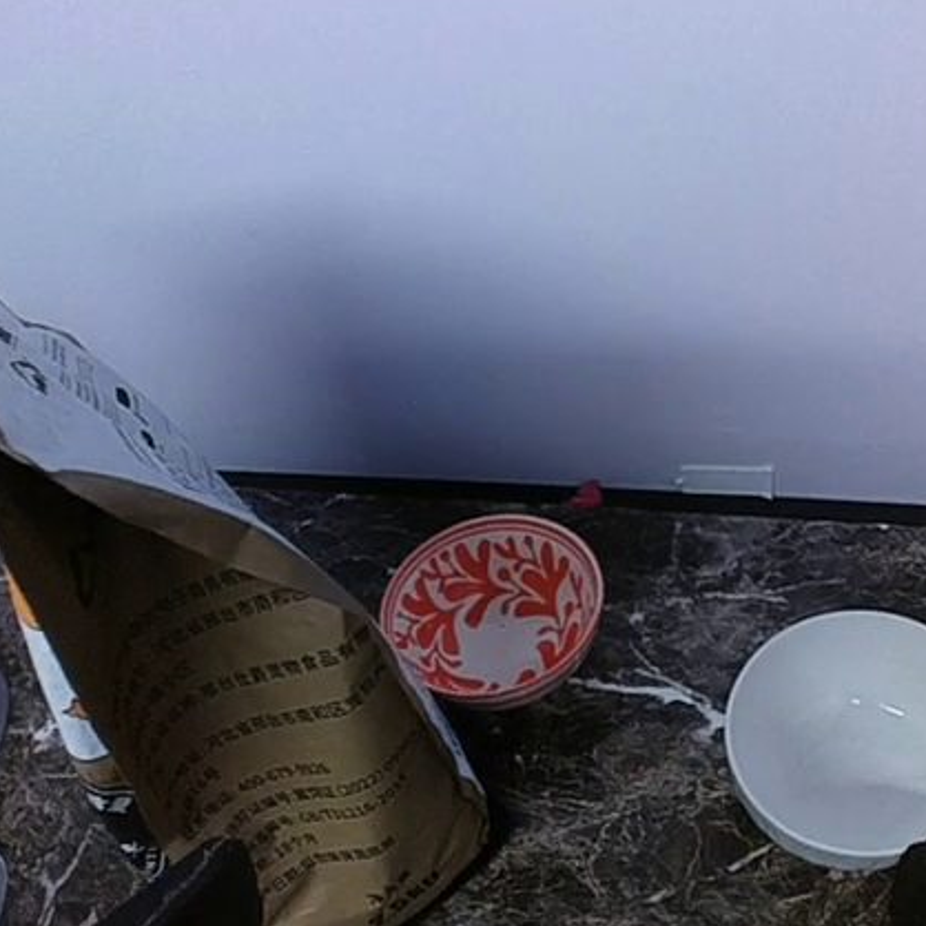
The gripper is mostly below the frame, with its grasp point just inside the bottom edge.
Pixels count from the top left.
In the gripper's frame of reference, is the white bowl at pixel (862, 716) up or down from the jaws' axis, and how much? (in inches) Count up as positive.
-5.2
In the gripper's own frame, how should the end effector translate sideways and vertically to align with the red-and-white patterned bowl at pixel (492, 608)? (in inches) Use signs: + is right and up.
[-1.7, -4.9]
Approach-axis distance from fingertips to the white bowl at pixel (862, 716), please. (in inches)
7.2
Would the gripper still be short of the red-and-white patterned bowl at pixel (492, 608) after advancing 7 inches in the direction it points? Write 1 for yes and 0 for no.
1
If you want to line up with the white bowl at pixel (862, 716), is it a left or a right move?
right
